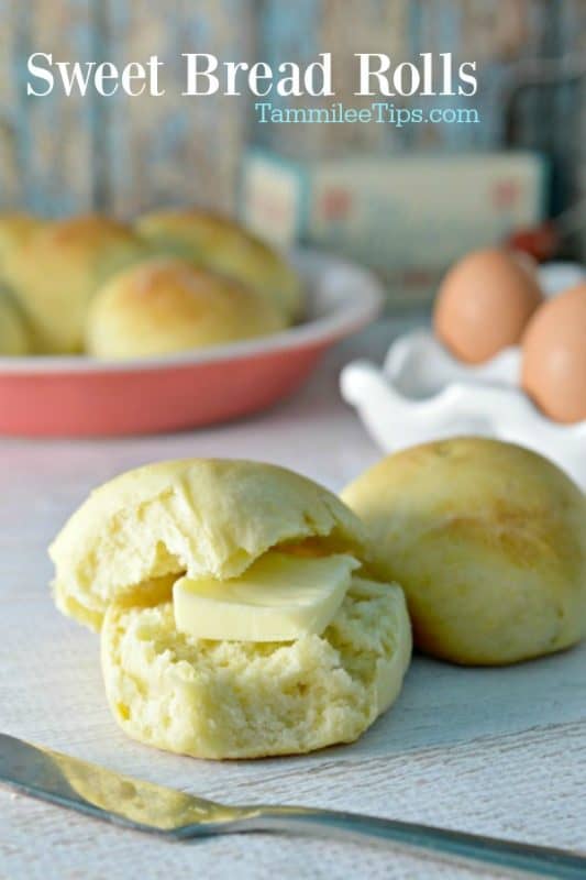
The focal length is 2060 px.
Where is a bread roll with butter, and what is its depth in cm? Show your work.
Location: (218, 572)
Edges: (69, 523), (393, 697)
Apparent span = √((393 - 69)² + (697 - 523)²) = 368 px
True span ≈ 9.2 cm
Distance from the camera = focal length × true span / apparent span = 2060 × 9.2 / 368 = 51.5 cm
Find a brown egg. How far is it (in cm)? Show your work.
Location: (485, 304)
Edges: (451, 351), (518, 255)
Apparent span = √((518 - 451)² + (351 - 255)²) = 117 px
True span ≈ 4.2 cm
Distance from the camera = focal length × true span / apparent span = 2060 × 4.2 / 117 = 73.9 cm
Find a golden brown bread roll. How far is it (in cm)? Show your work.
Location: (174, 310)
Edges: (88, 317), (275, 306)
Apparent span = √((275 - 88)² + (317 - 306)²) = 187 px
True span ≈ 6.7 cm
Distance from the camera = focal length × true span / apparent span = 2060 × 6.7 / 187 = 73.8 cm
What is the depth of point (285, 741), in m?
0.510
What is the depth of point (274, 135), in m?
1.061
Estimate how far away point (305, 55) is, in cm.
104.2
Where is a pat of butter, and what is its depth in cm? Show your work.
Location: (265, 598)
Edges: (175, 616), (349, 583)
Apparent span = √((349 - 175)² + (616 - 583)²) = 177 px
True span ≈ 4.4 cm
Distance from the camera = focal length × true span / apparent span = 2060 × 4.4 / 177 = 51.2 cm
